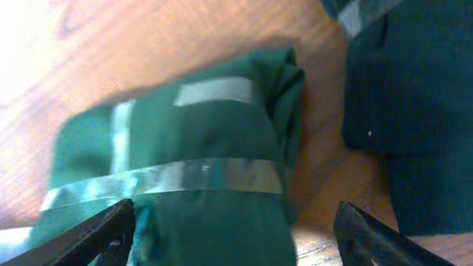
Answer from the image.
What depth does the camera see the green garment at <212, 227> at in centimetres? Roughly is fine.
About 9 cm.
